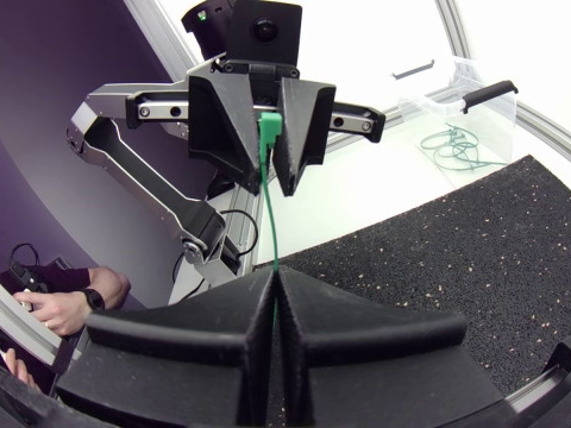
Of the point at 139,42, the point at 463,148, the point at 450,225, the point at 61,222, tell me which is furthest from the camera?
the point at 139,42

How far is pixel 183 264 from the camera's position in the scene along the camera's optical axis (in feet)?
2.119

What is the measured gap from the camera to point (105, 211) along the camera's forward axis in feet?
4.333

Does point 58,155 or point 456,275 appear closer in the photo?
point 456,275

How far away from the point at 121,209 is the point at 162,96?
1.594 metres

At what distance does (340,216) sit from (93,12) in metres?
2.483

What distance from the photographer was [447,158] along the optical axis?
1.557 feet

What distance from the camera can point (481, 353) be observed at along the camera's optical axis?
0.689 feet

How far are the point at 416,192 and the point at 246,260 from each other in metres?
0.345

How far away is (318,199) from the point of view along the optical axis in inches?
23.59

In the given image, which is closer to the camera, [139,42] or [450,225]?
[450,225]

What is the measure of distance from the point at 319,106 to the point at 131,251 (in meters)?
1.618

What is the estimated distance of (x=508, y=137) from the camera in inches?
13.73

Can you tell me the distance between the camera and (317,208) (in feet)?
1.887

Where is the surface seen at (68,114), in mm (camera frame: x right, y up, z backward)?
(-1309, 581, -1156)

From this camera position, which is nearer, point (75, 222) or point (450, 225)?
point (450, 225)

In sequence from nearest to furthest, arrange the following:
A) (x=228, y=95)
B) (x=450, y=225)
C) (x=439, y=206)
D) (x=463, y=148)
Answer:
(x=228, y=95) → (x=450, y=225) → (x=439, y=206) → (x=463, y=148)

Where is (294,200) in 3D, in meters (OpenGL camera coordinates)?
(0.021, 0.032, -0.641)

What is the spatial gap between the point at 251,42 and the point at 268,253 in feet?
1.442

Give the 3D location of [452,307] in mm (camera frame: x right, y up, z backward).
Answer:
(205, -117, -272)

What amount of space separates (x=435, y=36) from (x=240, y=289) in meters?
0.829

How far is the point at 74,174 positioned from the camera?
1162mm

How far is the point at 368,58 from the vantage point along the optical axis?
613 millimetres
